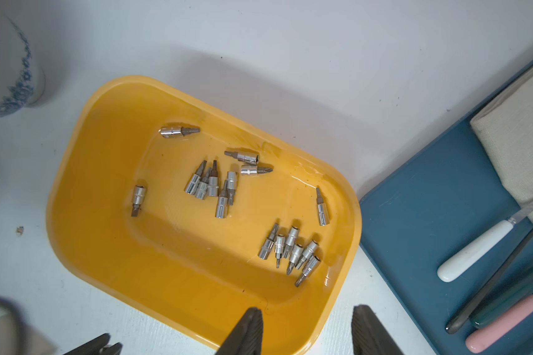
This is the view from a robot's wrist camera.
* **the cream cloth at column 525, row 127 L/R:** Right
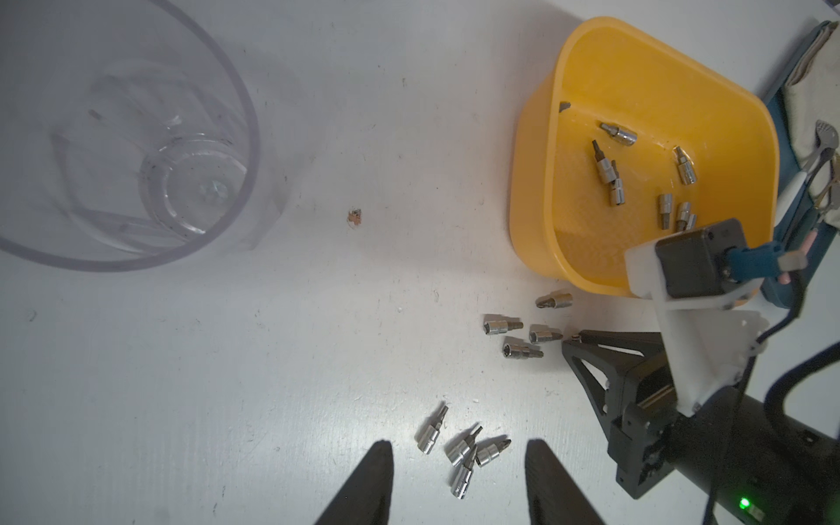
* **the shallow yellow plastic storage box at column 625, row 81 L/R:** Right
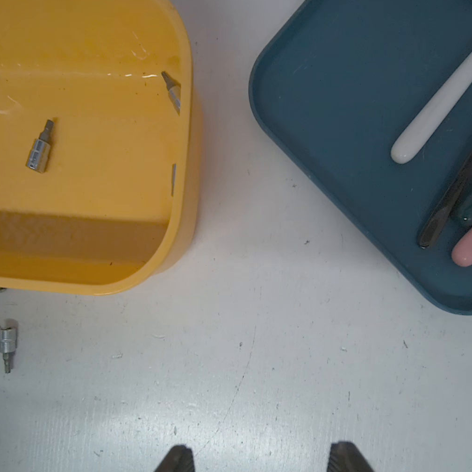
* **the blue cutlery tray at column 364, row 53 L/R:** Right
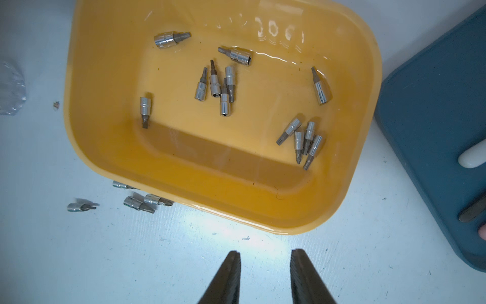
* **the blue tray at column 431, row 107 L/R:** Right
